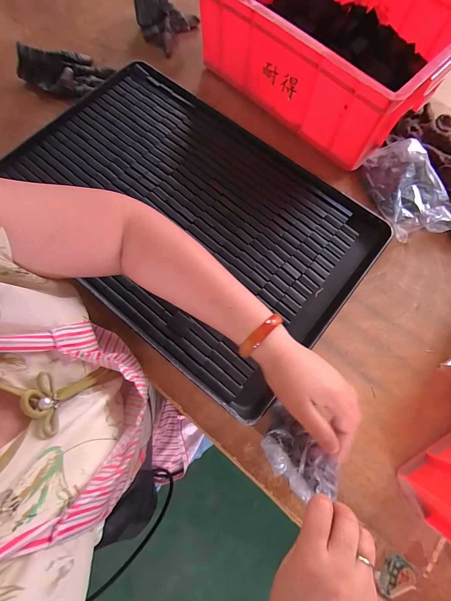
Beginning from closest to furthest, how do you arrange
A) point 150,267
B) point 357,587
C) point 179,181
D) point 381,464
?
point 357,587, point 150,267, point 381,464, point 179,181

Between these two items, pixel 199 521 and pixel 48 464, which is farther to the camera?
pixel 199 521

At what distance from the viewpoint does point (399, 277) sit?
48.3 centimetres

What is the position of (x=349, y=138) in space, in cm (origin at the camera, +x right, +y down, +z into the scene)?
(20.8, -27.1, 48.4)

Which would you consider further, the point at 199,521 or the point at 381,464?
the point at 199,521

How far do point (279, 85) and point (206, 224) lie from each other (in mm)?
291

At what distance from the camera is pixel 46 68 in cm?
54.6

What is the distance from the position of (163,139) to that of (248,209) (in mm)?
211

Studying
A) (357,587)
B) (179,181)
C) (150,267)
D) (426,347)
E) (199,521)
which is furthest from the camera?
(199,521)

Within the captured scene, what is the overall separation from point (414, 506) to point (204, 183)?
1.859 ft

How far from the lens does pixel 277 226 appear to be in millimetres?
483

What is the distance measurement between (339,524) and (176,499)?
98.5 centimetres

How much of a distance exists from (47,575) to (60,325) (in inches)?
6.96

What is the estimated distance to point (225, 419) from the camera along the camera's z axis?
42.4 cm

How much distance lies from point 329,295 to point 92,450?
14.92 inches

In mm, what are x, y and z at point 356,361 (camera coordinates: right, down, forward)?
(198, 92, 438)

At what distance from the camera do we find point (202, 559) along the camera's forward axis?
971mm

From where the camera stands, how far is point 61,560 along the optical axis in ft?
0.660

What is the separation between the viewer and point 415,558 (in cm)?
36.7

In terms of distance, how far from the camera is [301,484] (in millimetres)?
288

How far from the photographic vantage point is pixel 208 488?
101.3cm

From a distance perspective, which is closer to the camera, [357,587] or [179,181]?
[357,587]

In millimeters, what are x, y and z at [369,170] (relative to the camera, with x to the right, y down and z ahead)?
(258, -234, 520)
